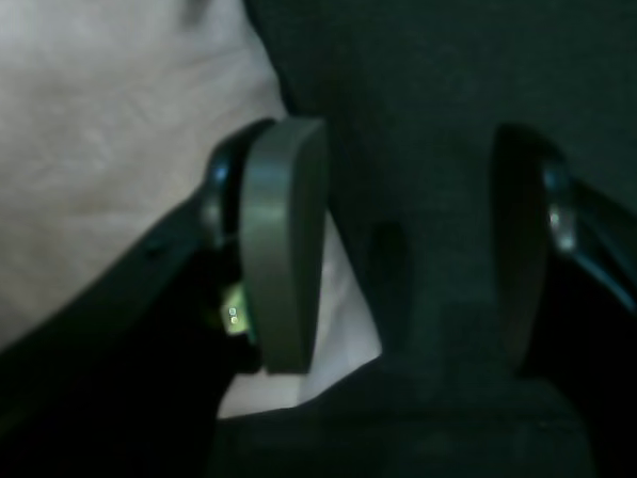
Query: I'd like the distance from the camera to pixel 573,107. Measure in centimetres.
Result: Roughly 19.0 cm from the viewpoint.
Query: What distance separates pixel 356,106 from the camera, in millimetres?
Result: It's roughly 209 mm from the lens.
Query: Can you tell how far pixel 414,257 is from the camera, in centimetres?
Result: It's about 21.1 cm away.
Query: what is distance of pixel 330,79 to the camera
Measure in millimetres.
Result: About 210 mm from the camera.
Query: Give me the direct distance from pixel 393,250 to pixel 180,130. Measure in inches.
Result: Roughly 3.3 in.
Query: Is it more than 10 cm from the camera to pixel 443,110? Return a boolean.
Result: True
